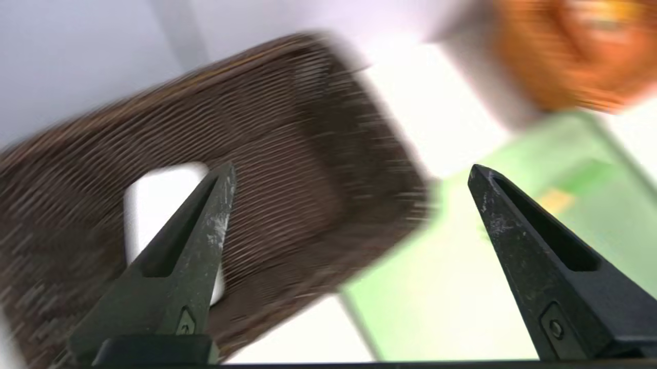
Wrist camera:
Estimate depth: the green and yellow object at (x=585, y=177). 38.9 cm
